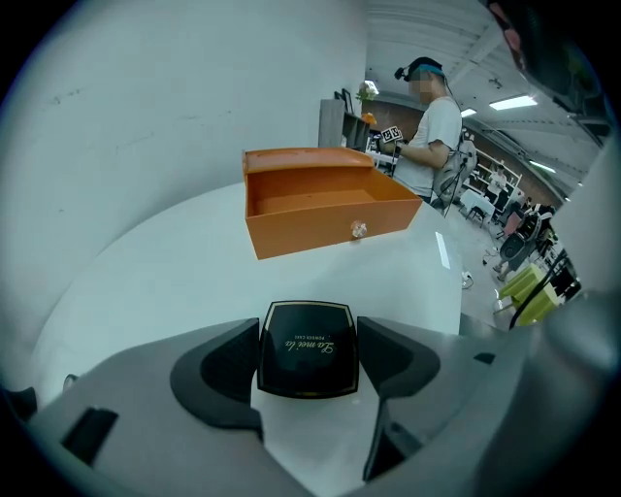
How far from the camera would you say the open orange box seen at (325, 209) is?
0.136m or so.
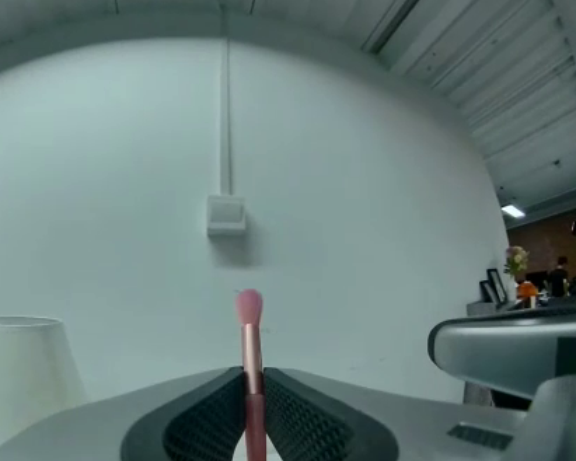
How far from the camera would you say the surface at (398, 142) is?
0.886m or so.
